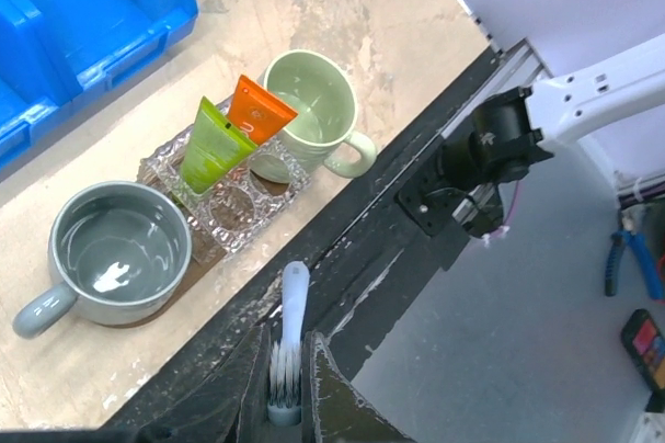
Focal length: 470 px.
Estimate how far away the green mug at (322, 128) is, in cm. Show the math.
Physical size ≈ 12.7 cm
Opposite edges: (291, 50), (340, 174)
Apparent size = sqrt((340 - 291)^2 + (174 - 50)^2) = 133 px
Depth = focal length * physical size / apparent size = 470 * 12.7 / 133 = 44.9 cm
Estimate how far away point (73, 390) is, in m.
0.394
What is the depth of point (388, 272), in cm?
54.4
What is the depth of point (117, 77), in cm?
43.0
